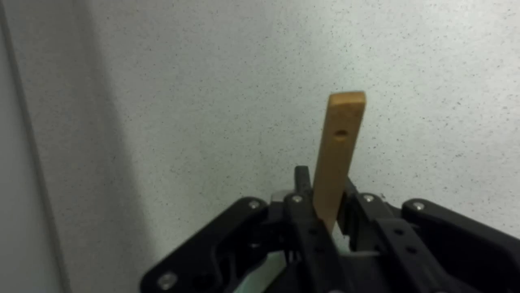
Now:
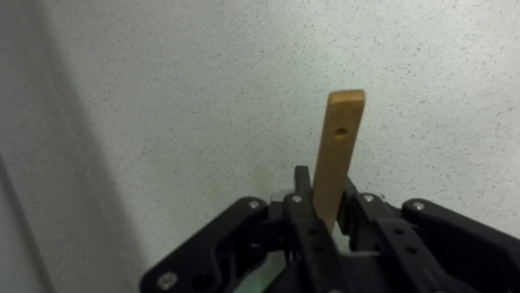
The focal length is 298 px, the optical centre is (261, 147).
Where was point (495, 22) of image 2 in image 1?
out of view
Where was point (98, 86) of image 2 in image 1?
[136, 102]
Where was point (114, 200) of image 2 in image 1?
[137, 213]
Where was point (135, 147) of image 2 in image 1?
[164, 165]
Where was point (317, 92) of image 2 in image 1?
hidden
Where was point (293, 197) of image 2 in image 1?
on the gripper
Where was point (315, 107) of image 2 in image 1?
hidden
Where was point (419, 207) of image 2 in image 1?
on the gripper
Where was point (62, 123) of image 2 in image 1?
[98, 132]
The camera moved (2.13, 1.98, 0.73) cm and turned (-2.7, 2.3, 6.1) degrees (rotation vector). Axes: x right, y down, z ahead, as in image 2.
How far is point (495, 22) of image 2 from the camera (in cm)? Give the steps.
In image 1: out of view, so can't triangulate
Depth ≈ 25.9 cm
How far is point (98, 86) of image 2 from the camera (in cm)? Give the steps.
In image 1: (136, 102)
Lens distortion: small
Corrected for the turn = (136, 102) rotated by (2.7, -2.3, -6.1) degrees = (116, 101)
Parallax in x = 116 − 98 = 18 px
Pixels from centre = 116 − 261 = -145 px
Depth = (focal length × move right − pixels from centre × move ahead) / parallax = (298 × 2.13 − (-145) × 0.73) / 18 = (634.74 − (-105.85)) / 18 = 740.59 / 18 = 41.1 cm
